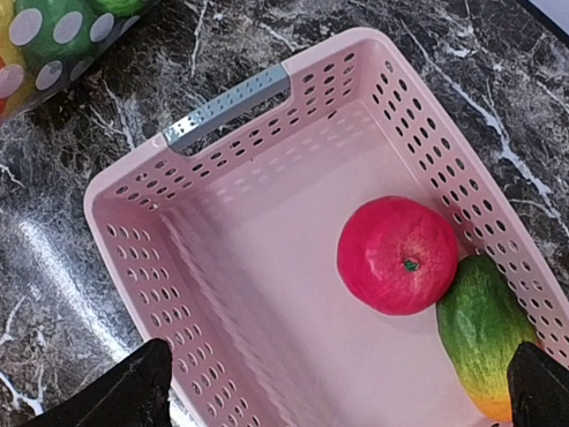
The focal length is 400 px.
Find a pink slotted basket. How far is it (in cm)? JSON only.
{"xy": [216, 238], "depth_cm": 27.4}
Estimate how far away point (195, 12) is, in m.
0.325
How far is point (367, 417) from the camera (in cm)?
24.7
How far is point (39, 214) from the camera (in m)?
0.271
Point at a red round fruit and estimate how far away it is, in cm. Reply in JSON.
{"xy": [398, 249], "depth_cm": 21.4}
